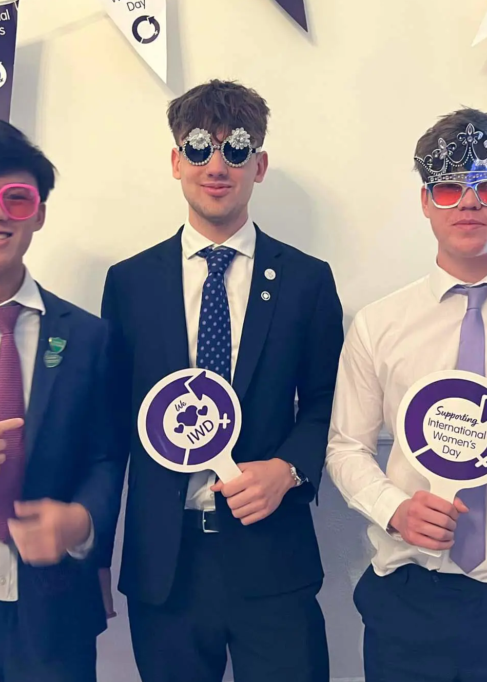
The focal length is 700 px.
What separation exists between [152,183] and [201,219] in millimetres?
438

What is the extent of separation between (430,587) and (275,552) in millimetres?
307

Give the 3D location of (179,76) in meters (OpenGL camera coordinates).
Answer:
(-0.17, 0.70, -1.83)

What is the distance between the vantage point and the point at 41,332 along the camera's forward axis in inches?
52.0

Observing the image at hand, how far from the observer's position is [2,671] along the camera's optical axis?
53.0 inches

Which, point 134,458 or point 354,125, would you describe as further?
point 354,125

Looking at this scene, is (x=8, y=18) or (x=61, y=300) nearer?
(x=61, y=300)

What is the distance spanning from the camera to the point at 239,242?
147 cm

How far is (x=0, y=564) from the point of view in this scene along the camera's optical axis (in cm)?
132

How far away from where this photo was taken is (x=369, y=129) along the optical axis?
1.86 meters

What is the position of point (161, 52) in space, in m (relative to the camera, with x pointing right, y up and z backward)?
(-0.21, 0.73, -1.74)

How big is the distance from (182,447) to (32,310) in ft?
1.28

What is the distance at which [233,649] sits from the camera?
1.46m

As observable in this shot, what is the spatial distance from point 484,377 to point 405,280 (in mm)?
645

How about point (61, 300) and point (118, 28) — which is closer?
point (61, 300)

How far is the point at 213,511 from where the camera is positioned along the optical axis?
143 centimetres

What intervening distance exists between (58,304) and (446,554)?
90 centimetres

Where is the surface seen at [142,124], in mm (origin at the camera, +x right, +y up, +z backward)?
(-268, 572, -1834)

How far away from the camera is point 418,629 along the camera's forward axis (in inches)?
53.8

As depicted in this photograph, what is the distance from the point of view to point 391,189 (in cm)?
187

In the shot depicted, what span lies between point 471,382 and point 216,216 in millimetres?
590
